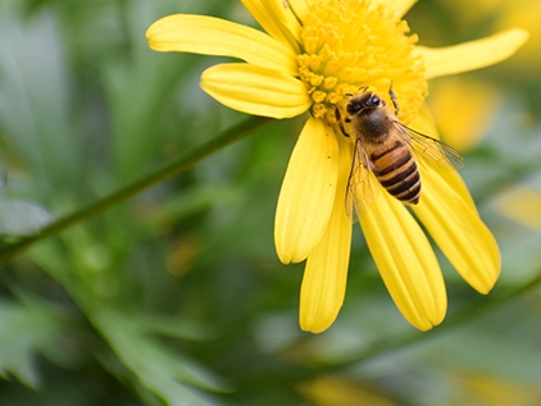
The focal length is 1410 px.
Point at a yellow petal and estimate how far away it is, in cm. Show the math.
Pixel: (328, 260)
Opposite edges: (316, 332), (349, 145)
Size in pixels = sqrt((349 - 316)**2 + (332 - 145)**2) = 190 px
Physical size ~ 1.7 cm
Distance = focal length * physical size / size in pixels = 1410 * 1.7 / 190 = 12.6 cm
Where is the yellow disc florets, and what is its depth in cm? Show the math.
Pixel: (359, 56)
Opposite edges: (301, 32), (427, 86)
Size in pixels = sqrt((427 - 301)**2 + (86 - 32)**2) = 137 px
Physical size ~ 1.4 cm
Distance = focal length * physical size / size in pixels = 1410 * 1.4 / 137 = 14.4 cm
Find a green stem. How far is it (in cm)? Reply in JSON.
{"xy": [41, 236], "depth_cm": 12.6}
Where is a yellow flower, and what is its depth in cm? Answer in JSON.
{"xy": [323, 81], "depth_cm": 13.7}
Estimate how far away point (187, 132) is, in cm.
17.3
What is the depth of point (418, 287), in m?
0.132
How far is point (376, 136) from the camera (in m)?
0.139
